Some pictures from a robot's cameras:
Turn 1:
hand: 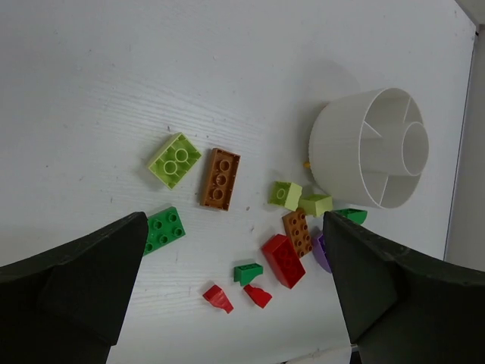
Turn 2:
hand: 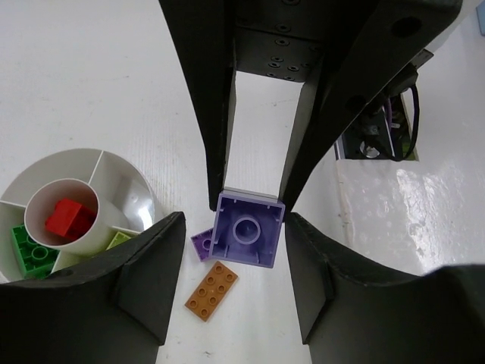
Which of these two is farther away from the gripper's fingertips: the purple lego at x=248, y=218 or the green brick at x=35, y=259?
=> The green brick.
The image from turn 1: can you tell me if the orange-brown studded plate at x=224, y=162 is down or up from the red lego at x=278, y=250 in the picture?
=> Up.
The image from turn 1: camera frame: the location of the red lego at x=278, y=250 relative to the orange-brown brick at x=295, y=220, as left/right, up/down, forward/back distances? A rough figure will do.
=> Left: 2 centimeters / down: 4 centimeters / back: 2 centimeters.
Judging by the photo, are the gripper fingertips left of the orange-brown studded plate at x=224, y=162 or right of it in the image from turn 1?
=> Right.
